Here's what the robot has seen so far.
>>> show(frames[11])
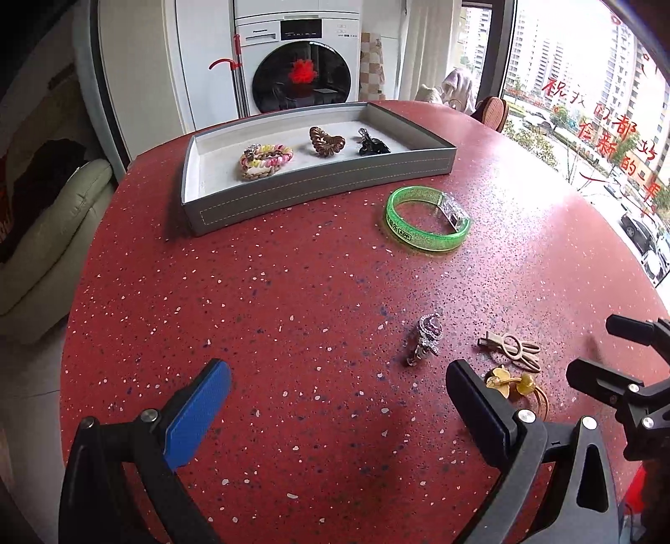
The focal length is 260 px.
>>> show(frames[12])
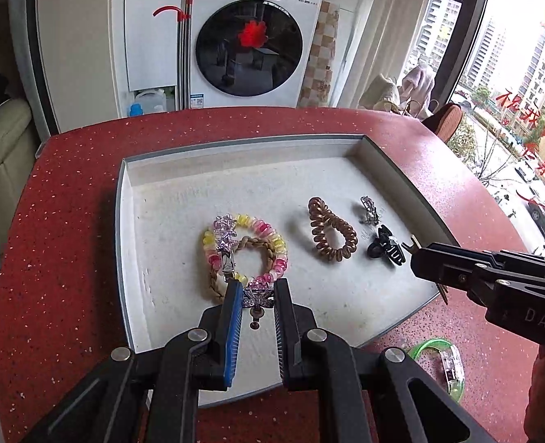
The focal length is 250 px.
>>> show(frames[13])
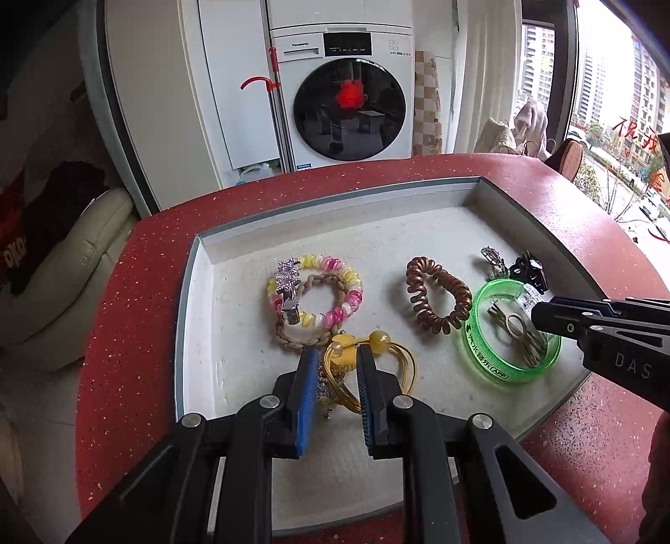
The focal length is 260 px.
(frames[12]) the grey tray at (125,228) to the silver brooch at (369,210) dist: 22.7 cm
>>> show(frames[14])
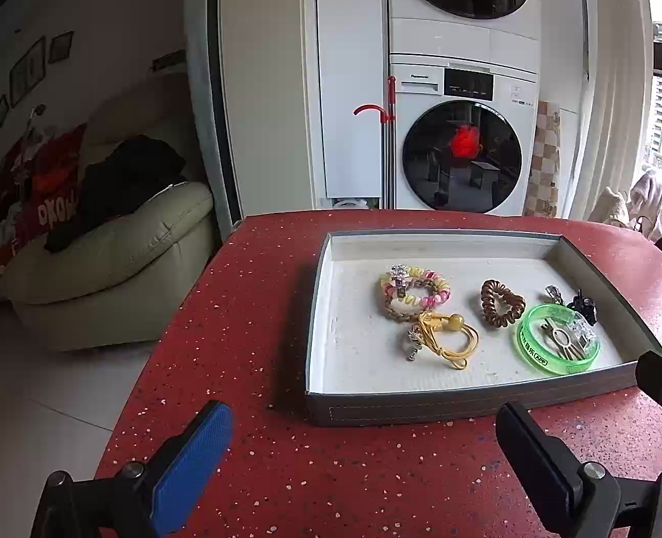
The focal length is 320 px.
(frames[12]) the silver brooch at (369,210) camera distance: 24.7 cm
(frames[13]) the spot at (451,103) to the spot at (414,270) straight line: 146.0 cm
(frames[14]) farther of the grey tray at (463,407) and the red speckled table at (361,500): the grey tray
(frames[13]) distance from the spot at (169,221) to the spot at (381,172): 29.5 cm
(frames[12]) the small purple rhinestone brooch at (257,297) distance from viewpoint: 12.8 cm
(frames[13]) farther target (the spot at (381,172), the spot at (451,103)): the spot at (451,103)
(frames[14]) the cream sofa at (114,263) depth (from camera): 76.2 cm
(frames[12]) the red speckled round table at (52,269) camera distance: 15.5 cm
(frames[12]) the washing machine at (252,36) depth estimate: 89.0 cm
